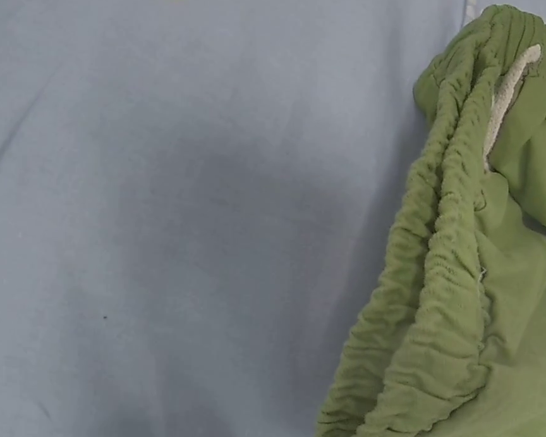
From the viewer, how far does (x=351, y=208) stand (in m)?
0.118

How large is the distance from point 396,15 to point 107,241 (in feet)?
0.521

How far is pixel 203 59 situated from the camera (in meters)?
0.103

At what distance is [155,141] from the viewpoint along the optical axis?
0.306ft

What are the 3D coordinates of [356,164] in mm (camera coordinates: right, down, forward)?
(30, -21, 123)

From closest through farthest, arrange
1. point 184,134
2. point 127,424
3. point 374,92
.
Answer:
point 127,424 → point 184,134 → point 374,92

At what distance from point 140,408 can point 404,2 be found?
206 mm

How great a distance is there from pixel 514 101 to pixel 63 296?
18.1cm

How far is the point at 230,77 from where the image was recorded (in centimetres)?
10.6

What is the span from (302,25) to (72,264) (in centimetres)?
11.0

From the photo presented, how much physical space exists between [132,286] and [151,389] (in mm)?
27

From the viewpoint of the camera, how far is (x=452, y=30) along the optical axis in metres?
0.170

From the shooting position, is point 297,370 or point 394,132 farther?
point 394,132

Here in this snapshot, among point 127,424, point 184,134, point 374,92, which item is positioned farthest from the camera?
point 374,92

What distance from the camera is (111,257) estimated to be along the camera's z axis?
8.3 cm

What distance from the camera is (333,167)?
0.387 ft

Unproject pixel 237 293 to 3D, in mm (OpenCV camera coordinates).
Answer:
(-11, 21, 96)

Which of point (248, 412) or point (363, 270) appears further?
point (363, 270)

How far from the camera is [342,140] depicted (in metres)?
0.121

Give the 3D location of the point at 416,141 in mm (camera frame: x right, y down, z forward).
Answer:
(62, -37, 140)

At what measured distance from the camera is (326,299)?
10.8 centimetres

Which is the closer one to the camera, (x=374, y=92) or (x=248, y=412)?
(x=248, y=412)

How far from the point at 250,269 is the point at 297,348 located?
1.17 inches
